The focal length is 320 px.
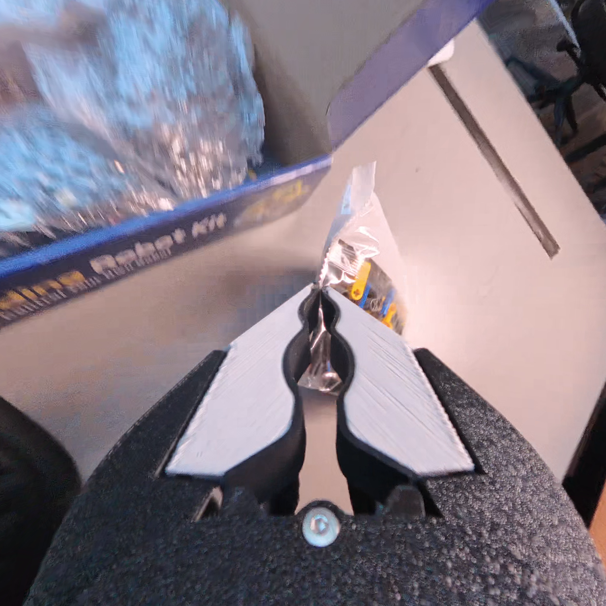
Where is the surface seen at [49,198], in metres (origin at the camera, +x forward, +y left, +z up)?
(0.155, 0.112, 0.046)

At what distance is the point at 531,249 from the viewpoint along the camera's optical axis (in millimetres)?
368

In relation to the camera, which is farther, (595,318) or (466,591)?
(595,318)

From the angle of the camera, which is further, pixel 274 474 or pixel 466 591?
pixel 274 474

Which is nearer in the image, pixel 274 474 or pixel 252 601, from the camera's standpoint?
pixel 252 601

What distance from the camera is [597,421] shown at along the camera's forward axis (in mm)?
326

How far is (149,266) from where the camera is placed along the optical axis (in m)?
0.200

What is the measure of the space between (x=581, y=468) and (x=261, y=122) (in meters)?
0.419

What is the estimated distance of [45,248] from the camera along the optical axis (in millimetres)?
139

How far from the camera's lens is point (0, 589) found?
0.131 m

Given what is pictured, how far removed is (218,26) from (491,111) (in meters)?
0.369

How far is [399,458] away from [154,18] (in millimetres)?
244

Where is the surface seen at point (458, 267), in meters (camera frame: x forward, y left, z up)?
(0.311, -0.156, 0.033)

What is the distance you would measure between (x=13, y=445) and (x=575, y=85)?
8.222ft

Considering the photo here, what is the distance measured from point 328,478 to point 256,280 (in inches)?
5.62

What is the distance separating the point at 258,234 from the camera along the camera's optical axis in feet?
0.792

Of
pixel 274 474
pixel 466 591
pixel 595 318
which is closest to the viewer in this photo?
pixel 466 591

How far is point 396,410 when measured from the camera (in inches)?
2.92

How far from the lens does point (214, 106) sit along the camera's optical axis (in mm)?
192

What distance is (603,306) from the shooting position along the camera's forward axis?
39.1cm

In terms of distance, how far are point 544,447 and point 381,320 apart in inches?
10.13

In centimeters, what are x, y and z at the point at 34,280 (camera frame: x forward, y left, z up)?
(14.6, 11.3, 0.8)

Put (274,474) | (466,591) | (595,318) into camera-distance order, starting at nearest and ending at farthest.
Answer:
(466,591), (274,474), (595,318)
